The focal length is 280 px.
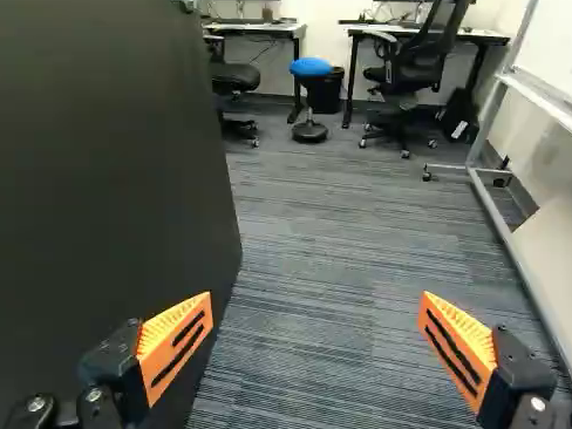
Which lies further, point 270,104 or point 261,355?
point 270,104

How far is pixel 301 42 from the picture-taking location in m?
2.959

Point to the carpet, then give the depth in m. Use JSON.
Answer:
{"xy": [325, 353], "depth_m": 0.974}

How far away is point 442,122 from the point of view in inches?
105.57

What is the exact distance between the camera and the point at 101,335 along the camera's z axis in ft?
1.578

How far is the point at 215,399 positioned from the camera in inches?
34.41

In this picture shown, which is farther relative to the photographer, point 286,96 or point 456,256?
point 286,96

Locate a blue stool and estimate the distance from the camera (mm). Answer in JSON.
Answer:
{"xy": [311, 65], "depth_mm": 2147}

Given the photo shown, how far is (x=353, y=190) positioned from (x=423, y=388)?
4.054 feet

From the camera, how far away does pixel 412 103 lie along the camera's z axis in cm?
220.2

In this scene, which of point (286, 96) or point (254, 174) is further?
point (286, 96)

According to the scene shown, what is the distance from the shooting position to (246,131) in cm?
265.3

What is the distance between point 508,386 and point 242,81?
88.54 inches

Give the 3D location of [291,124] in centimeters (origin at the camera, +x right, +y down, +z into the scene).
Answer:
(5.8, -87.5, 281.5)

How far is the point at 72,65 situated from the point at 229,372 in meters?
0.919

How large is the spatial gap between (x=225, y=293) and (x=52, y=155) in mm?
846

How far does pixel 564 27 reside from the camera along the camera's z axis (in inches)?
41.79

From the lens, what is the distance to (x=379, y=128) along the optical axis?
2669 mm

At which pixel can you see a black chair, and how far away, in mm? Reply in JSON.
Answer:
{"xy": [424, 55], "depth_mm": 1907}

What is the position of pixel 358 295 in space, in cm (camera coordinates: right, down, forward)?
(31.3, 35.3, 116.9)
